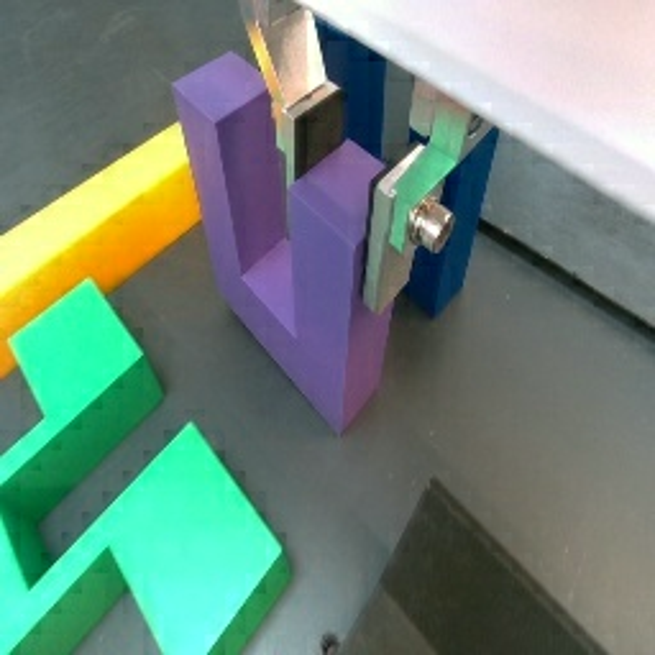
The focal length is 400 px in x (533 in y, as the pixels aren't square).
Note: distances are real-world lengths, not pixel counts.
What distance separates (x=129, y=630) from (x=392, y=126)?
0.284 m

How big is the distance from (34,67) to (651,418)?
0.406 meters

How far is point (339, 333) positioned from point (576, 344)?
0.145m

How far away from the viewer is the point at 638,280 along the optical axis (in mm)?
217

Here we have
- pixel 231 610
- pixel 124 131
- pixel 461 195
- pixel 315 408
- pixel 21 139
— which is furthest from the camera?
pixel 124 131

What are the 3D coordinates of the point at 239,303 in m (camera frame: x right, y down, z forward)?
(-0.048, -0.012, 0.238)

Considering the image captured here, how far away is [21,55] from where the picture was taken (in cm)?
27.1

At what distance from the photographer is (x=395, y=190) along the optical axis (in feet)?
0.386

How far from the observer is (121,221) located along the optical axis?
0.244 meters

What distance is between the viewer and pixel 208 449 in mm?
168

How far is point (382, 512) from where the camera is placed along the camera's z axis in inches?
7.16

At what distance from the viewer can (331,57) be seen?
203mm

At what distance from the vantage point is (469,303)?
0.238 meters

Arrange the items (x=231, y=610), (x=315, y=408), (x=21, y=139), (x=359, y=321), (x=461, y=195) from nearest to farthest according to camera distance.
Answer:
(x=231, y=610) → (x=359, y=321) → (x=461, y=195) → (x=315, y=408) → (x=21, y=139)

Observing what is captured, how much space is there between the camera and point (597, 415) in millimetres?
199

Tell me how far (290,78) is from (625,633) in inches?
7.91

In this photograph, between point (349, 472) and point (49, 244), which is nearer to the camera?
point (349, 472)

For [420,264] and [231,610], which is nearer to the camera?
[231,610]

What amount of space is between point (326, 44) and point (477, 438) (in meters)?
0.166

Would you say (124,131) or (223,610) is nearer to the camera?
(223,610)

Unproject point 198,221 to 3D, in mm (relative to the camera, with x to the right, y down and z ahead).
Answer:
(-87, -59, 288)

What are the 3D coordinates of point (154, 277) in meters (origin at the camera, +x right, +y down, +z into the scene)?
(-0.108, -0.026, 0.262)

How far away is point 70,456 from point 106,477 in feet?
0.061
